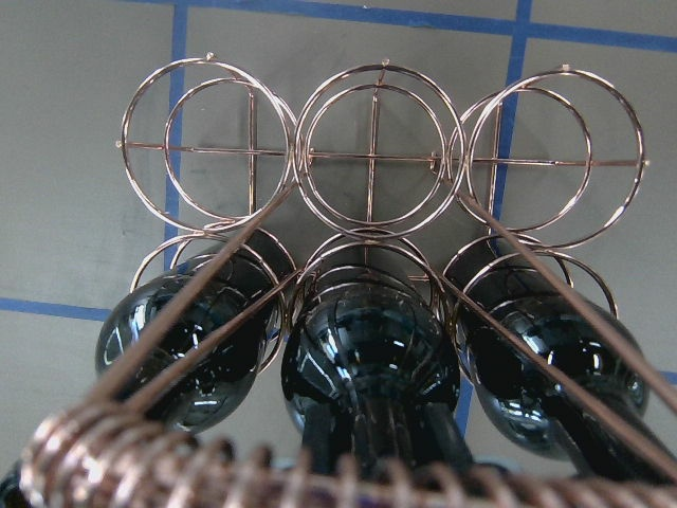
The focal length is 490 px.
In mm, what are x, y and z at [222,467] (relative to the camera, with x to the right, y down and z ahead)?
(-26, 46, 104)

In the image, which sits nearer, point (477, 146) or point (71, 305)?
point (477, 146)

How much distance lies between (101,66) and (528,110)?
307mm

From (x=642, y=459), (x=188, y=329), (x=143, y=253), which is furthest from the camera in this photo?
(x=143, y=253)

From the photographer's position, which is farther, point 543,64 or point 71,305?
point 71,305

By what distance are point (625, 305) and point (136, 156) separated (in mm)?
381

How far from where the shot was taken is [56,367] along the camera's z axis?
397 millimetres

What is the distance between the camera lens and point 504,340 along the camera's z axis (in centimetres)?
21.9

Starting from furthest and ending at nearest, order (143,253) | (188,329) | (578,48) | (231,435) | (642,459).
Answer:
(231,435)
(143,253)
(578,48)
(188,329)
(642,459)

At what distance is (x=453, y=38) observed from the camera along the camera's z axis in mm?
336

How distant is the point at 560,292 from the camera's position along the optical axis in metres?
0.223

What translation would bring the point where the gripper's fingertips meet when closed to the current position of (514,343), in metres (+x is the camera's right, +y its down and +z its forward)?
(0.063, -0.020, 0.052)

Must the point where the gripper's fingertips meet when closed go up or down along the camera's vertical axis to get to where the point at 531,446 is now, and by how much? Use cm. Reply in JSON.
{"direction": "down", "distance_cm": 2.4}

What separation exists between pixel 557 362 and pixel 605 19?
0.259 meters

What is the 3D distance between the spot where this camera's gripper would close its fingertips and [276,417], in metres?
0.255

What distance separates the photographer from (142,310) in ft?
0.705

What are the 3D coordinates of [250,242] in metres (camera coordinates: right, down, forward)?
(-0.063, -0.005, 0.328)

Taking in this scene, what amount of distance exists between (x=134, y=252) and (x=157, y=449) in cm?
29.1

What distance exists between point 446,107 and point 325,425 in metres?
0.264

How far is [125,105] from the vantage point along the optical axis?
13.99 inches

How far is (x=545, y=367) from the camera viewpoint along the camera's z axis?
19.3 cm

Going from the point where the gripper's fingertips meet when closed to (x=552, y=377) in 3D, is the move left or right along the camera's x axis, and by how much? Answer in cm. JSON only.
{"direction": "right", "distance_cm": 6.9}

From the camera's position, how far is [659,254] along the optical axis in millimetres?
357

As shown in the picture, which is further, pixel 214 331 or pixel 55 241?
pixel 55 241

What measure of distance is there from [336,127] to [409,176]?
0.063 meters

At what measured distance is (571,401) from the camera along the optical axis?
18.2 cm

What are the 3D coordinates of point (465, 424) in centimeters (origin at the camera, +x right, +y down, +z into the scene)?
(9.6, 13.8, 38.8)
